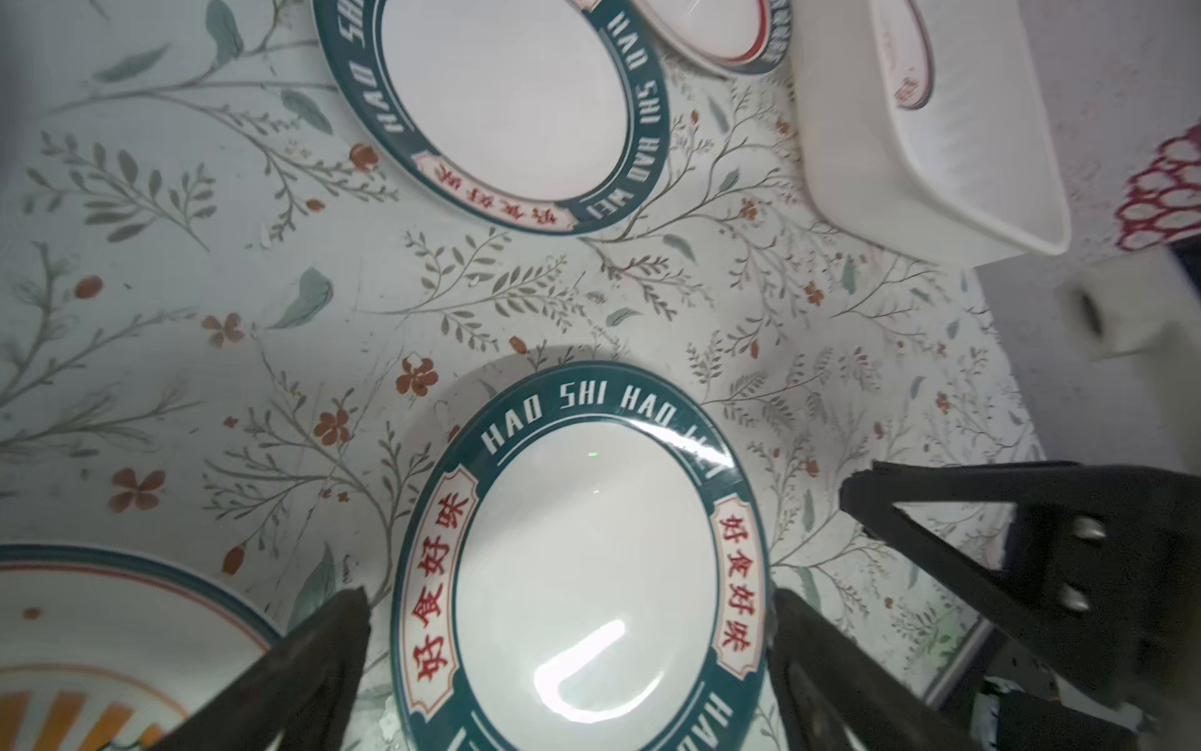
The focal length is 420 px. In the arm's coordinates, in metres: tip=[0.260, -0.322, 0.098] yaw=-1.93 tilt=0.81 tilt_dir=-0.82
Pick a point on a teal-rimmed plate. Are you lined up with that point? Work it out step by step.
Teal-rimmed plate: pixel (585, 540)
Where the gripper would land if lowered straight down: (480, 551)
Offset right in the image ~ 0.049 m
Offset up in the image ~ 0.001 m
Image right, in the arm's axes = (cos(yaw), sin(yaw)) = (cos(-1.93), sin(-1.93)) = (-0.352, -0.936)
Image up, in the arm's axes = (-sin(yaw), cos(yaw)) = (0.936, -0.352)
Move = offset right * image right + offset up * image up = 0.049 * (-0.352, -0.936) + 0.001 * (0.936, -0.352) = (-0.016, -0.046) m
New position = tip + move = (0.260, -0.322) + (-0.016, -0.046) = (0.244, -0.368) m
Length of the move = sqrt((-0.016)**2 + (-0.046)**2) = 0.049 m
Lined up (within 0.02 m)? 0.049 >= 0.02, so no
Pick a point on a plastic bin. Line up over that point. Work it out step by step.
Plastic bin: pixel (909, 162)
Where the gripper would land if lowered straight down: (480, 551)
Offset right in the image ~ 0.231 m
Offset up in the image ~ 0.199 m
Image right, in the arm's axes = (cos(yaw), sin(yaw)) = (cos(-1.93), sin(-1.93)) = (-0.352, -0.936)
Image up, in the arm's axes = (-sin(yaw), cos(yaw)) = (0.936, -0.352)
Move = offset right * image right + offset up * image up = 0.231 * (-0.352, -0.936) + 0.199 * (0.936, -0.352) = (0.105, -0.286) m
New position = tip + move = (0.260, -0.322) + (0.105, -0.286) = (0.365, -0.608) m
Length of the move = sqrt(0.105**2 + (-0.286)**2) = 0.305 m
Lined up before the move (within 0.02 m)? 0.305 >= 0.02, so no
